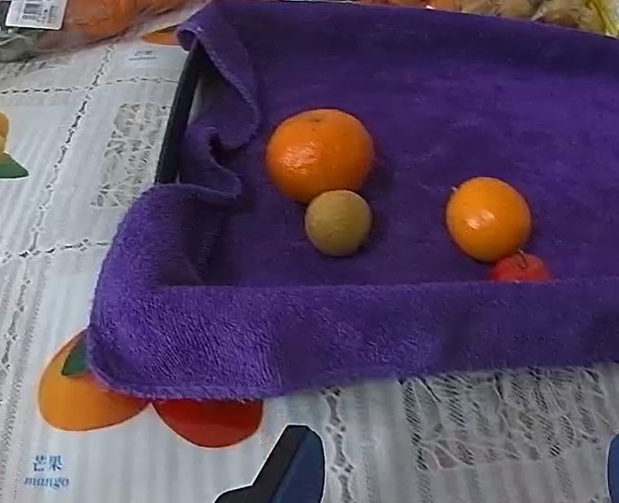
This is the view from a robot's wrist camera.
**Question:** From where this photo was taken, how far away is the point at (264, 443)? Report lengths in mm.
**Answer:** 175

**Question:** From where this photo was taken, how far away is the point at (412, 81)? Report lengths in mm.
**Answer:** 310

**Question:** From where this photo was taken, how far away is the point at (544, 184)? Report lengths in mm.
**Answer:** 254

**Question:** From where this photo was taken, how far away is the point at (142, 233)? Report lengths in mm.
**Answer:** 179

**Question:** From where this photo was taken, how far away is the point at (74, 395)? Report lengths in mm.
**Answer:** 182

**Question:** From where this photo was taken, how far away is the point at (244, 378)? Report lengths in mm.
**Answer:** 170

